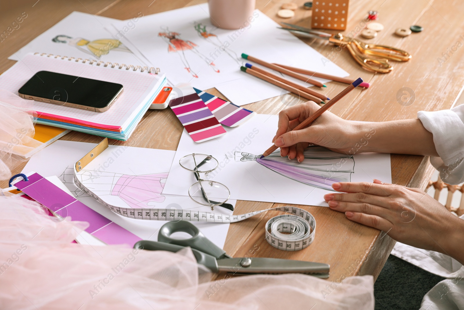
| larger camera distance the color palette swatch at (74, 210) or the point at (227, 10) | point at (227, 10) |
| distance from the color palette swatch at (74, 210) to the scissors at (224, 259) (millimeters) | 189 |
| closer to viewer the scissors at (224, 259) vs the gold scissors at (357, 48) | scissors |
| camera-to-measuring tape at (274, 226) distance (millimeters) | 650 |
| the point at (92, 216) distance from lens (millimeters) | 671 |
